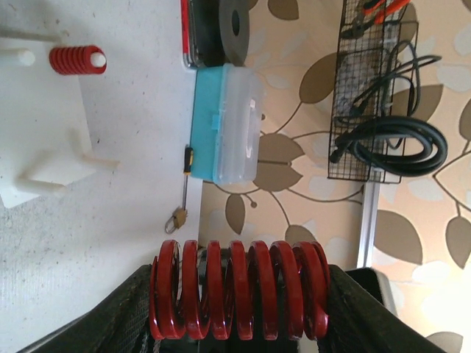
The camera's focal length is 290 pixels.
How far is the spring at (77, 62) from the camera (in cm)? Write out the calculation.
True size ≈ 2.9 cm
Opposite edges: (77, 47), (78, 74)
Size in the image = √((78 - 77)² + (74 - 47)²) = 27 px
Distance = focal length × true size / size in the image = 290 × 2.9 / 27 = 31.1 cm
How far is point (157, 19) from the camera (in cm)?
50.3
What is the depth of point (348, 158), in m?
0.641
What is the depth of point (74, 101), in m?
0.350
